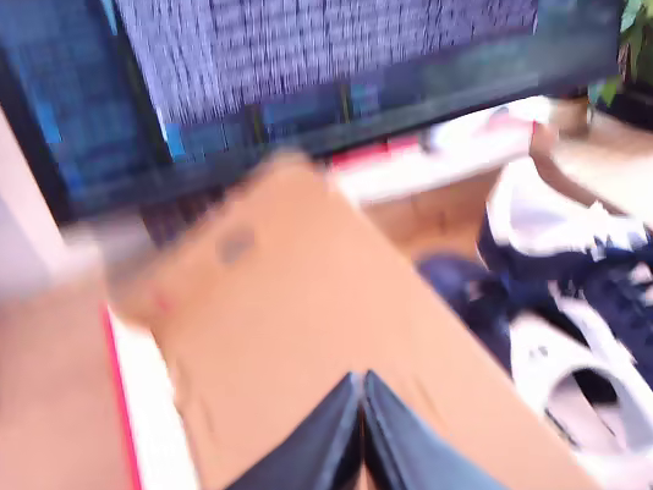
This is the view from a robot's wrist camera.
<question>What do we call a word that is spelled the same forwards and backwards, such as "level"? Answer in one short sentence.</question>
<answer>It is called a palindrome.</answer>
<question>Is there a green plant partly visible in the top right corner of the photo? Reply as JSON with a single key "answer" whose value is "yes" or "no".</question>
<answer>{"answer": "yes"}</answer>
<question>Does the blue shoes seen at (626, 309) appear deeper in the image than the spot at (527, 438)? Reply YES or NO.</question>
<answer>YES</answer>
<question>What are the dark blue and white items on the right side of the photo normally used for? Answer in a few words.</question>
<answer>Wearing on the feet</answer>
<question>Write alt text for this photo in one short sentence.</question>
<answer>A blurry, tilted view of a brown cardboard surface next to dark blue and white shoes, with the dark tips of a gripper at the bottom.</answer>
